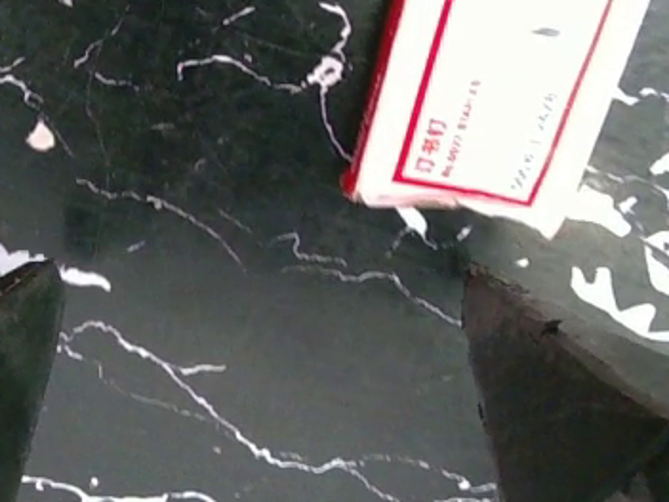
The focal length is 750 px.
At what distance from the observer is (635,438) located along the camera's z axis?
86 mm

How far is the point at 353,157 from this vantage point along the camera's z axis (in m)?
0.145

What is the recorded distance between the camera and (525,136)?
13.2 cm

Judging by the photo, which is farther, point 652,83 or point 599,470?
point 652,83

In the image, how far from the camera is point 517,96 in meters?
0.128

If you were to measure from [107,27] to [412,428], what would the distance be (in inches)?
4.42

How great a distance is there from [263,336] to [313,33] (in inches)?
2.68

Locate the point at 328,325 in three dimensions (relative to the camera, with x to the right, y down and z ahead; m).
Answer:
(-0.002, 0.016, 0.165)

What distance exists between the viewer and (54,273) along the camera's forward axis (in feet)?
0.472

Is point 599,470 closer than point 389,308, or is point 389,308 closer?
point 599,470

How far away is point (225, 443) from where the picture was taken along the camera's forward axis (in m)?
0.181

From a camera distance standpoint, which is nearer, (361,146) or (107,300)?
(361,146)

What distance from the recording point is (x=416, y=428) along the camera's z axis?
180 millimetres

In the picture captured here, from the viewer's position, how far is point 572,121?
0.131 metres

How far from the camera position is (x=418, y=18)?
121 mm

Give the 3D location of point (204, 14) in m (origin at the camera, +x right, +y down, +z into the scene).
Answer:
(-0.024, -0.043, 0.131)

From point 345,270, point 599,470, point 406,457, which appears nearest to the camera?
point 599,470

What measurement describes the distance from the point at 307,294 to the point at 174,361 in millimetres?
35

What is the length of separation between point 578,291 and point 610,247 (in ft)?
0.038

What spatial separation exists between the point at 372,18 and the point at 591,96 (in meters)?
0.040

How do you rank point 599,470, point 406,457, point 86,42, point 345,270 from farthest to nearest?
1. point 406,457
2. point 345,270
3. point 86,42
4. point 599,470

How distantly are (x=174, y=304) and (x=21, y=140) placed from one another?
0.156 ft

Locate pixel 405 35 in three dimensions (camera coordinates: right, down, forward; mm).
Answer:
(12, -36, 123)
